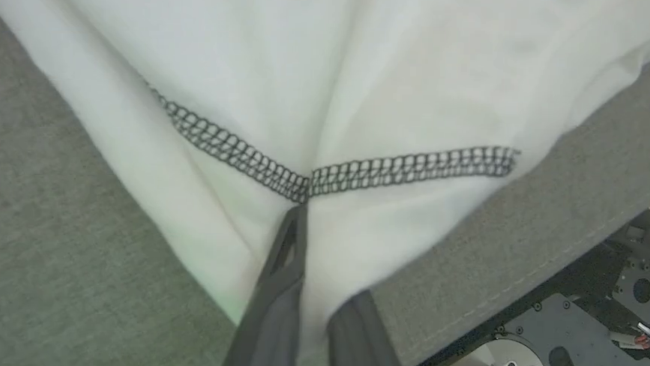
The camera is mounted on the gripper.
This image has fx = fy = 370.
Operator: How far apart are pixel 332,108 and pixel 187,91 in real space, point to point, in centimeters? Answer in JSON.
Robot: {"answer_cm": 4.2}
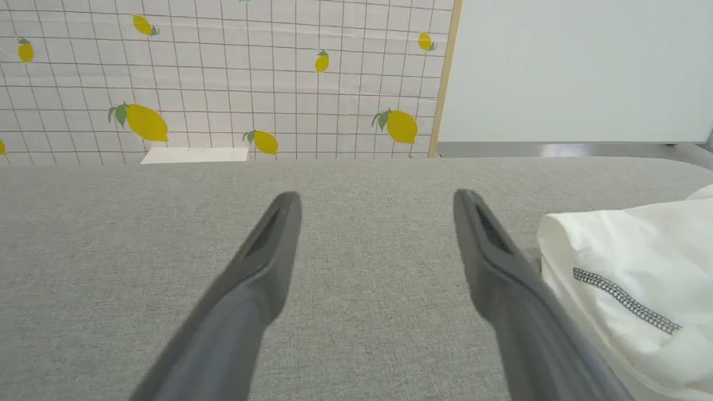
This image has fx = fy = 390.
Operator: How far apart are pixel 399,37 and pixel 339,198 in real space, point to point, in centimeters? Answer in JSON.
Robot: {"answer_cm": 61.5}
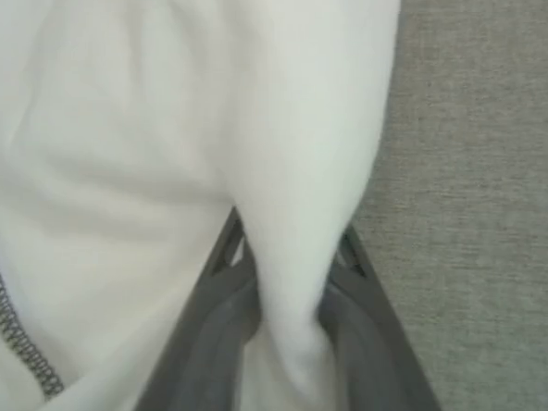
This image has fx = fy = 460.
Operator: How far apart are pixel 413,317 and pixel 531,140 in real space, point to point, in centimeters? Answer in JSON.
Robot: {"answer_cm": 6.2}
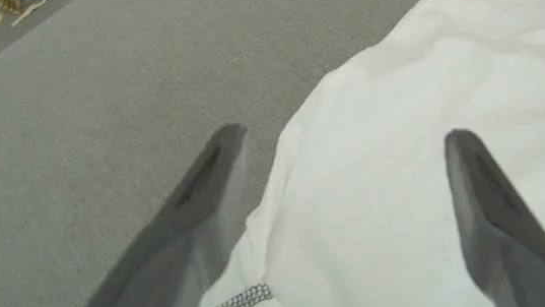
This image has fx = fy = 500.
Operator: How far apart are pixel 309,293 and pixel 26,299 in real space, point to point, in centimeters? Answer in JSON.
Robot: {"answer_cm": 18.1}
